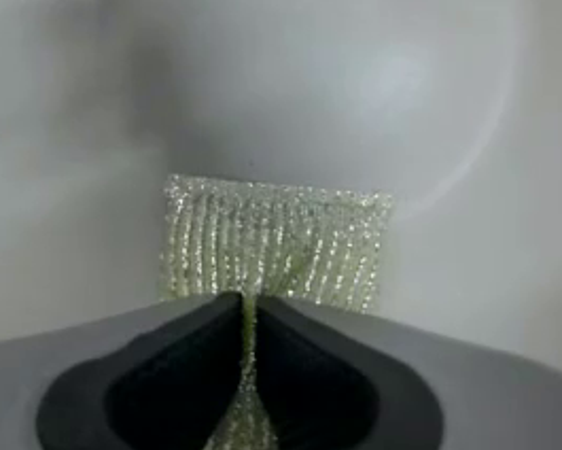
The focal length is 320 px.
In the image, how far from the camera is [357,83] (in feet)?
0.397

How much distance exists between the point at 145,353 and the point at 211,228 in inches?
2.41

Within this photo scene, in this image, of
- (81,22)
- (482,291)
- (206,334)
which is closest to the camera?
(206,334)

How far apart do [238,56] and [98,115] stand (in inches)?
2.95

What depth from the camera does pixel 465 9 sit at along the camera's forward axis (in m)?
0.103

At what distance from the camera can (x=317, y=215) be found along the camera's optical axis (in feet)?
0.427

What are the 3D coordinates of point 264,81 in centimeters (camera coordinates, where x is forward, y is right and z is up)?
(12.1, -0.6, 5.8)

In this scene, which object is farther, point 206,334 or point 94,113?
point 94,113

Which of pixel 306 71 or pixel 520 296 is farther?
pixel 520 296

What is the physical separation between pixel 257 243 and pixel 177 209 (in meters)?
0.034

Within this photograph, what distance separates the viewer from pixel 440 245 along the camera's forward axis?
146mm

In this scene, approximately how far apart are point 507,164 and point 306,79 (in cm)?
10.0

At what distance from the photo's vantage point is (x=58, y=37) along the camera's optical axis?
0.366 ft

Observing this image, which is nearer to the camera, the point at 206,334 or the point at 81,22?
the point at 206,334

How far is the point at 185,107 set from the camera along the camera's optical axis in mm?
129

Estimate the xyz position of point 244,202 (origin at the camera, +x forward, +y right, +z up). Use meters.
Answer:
(0.125, -0.014, 0.008)

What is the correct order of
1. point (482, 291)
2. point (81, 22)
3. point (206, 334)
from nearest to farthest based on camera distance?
point (206, 334) < point (81, 22) < point (482, 291)

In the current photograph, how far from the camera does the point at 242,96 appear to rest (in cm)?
12.4

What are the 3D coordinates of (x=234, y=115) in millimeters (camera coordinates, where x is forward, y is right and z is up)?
(127, -19, 45)

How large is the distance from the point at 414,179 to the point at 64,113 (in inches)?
6.68

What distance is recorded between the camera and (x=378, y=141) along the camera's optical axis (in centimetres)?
12.9

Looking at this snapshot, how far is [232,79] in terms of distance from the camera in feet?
0.401

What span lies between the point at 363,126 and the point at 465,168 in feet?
0.169
